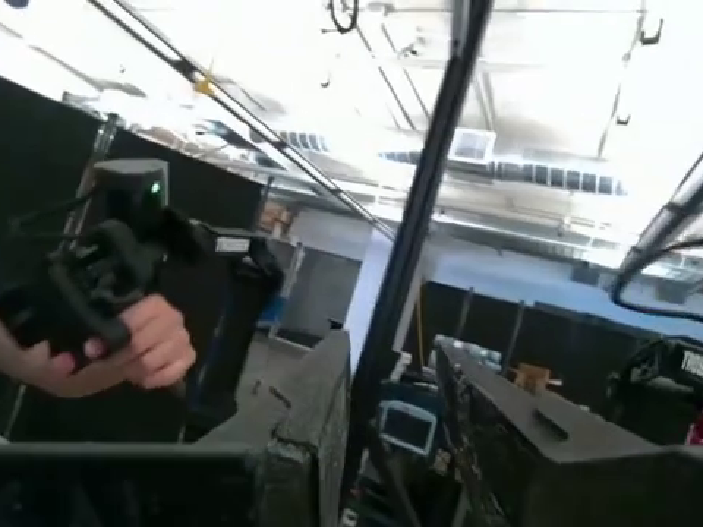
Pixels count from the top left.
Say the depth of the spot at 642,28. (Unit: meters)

2.40 m

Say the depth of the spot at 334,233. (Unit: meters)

5.14 m

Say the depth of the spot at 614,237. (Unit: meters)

4.26 m

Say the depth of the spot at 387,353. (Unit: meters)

0.70 m

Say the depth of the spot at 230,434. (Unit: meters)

0.06 m

